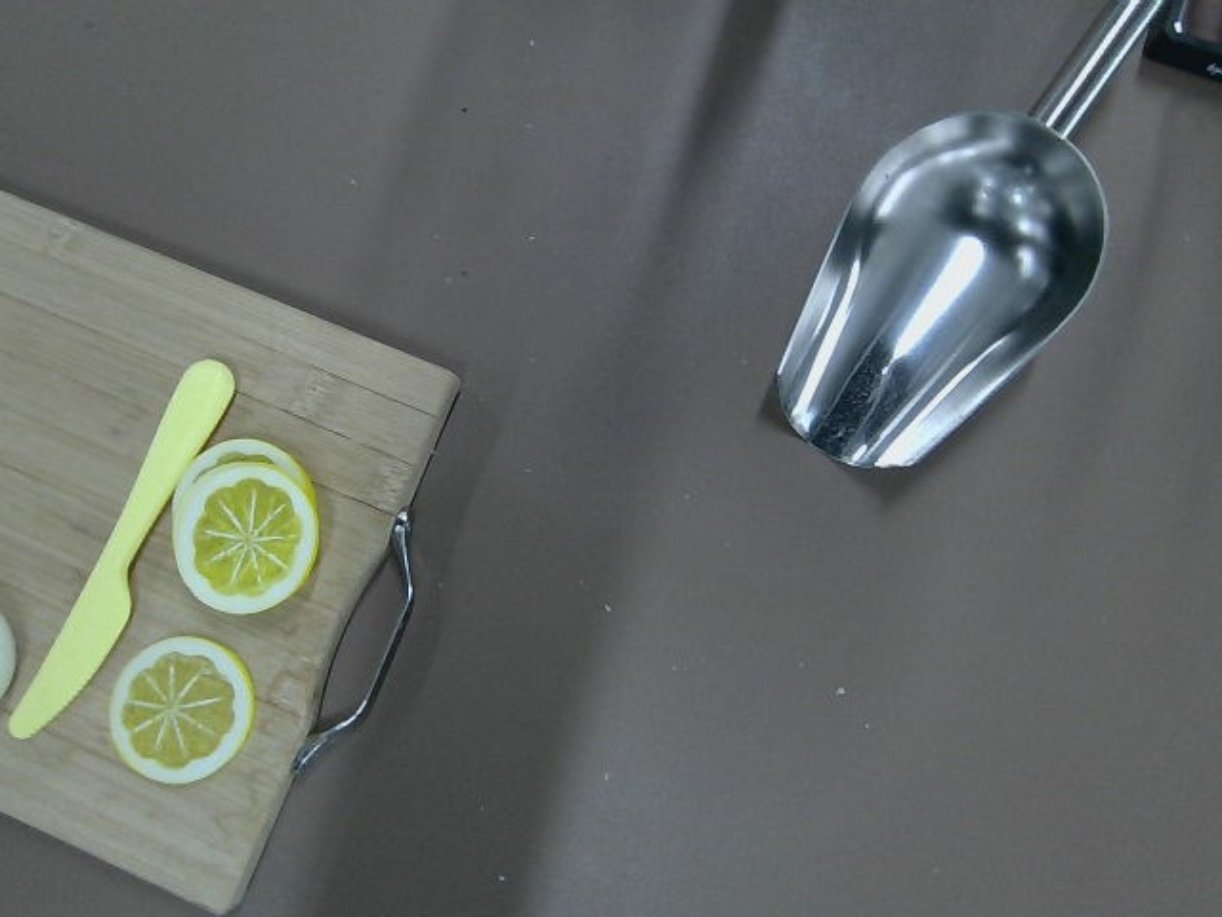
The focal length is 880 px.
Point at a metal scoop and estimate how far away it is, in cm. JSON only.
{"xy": [948, 289], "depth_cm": 35.4}
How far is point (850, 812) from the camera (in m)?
0.36
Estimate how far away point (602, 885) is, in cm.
36.4
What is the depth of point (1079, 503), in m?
0.37
